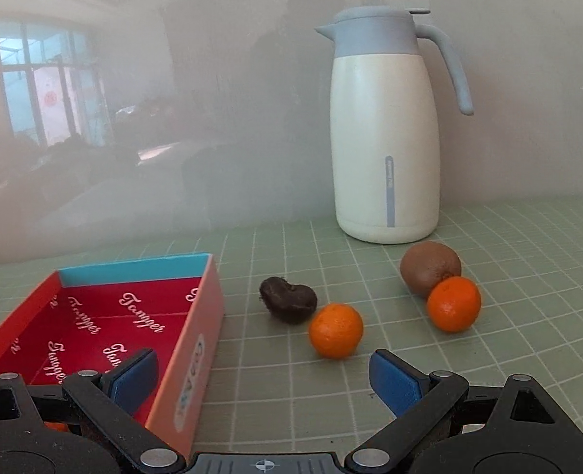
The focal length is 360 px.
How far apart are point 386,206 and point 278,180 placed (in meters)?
0.173

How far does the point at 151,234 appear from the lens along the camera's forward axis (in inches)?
20.23

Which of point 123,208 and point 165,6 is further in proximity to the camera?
point 123,208

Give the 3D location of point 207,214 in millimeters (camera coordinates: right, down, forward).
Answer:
(-120, -34, 506)

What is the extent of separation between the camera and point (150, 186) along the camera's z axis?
488 millimetres

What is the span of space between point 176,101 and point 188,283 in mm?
278

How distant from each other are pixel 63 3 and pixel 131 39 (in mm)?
148

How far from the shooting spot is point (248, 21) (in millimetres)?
411

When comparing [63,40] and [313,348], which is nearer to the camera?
[313,348]

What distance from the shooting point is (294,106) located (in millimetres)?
455

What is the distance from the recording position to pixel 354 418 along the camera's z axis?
0.192 meters

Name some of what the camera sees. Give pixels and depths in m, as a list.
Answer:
- shallow box [188, 353]: 0.195 m
- brown kiwi [429, 267]: 0.271 m
- dark wrinkled fruit [289, 300]: 0.272 m
- tangerine [335, 330]: 0.228 m

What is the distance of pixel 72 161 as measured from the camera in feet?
1.536

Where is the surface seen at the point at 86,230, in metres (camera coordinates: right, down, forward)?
(-0.324, -0.015, 0.508)

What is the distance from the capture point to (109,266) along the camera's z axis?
0.295 metres

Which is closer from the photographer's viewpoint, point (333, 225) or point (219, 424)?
point (219, 424)

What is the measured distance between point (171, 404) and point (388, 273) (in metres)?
0.243

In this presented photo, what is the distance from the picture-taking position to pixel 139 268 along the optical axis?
295 mm
